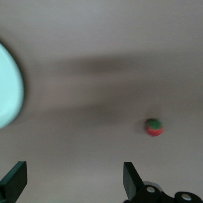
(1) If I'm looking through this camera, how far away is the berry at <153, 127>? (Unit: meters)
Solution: 0.315
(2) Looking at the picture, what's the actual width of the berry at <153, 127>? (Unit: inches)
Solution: 1.3
